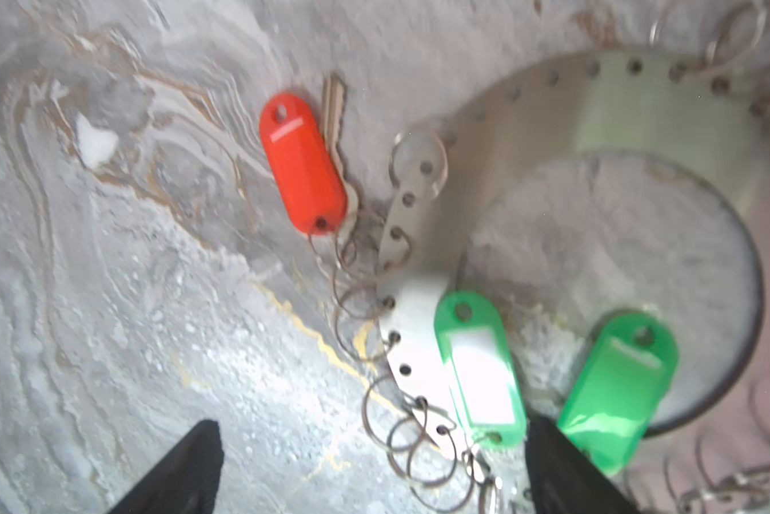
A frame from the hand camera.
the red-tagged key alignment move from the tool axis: left by 0.9 inches, then up by 1.7 inches
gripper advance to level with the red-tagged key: 2.6 inches
